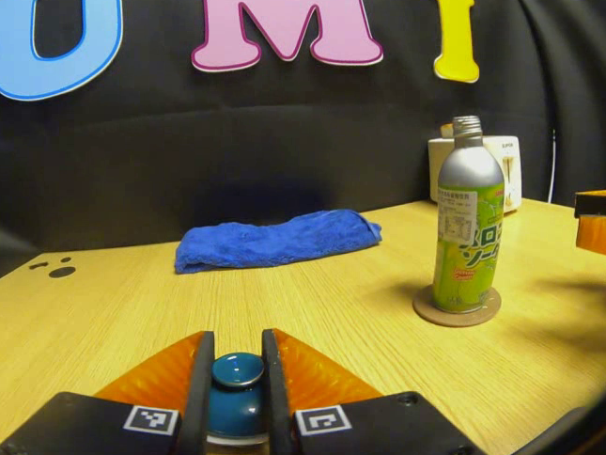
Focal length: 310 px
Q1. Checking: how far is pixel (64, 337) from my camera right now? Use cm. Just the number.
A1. 22.7

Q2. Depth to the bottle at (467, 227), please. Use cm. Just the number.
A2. 20.8

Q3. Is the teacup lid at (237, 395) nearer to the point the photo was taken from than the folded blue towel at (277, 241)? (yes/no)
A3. yes

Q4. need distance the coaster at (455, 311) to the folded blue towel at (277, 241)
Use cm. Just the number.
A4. 34.0

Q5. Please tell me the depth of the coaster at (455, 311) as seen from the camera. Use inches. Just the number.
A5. 9.2

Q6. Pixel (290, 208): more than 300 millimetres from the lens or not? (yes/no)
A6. yes

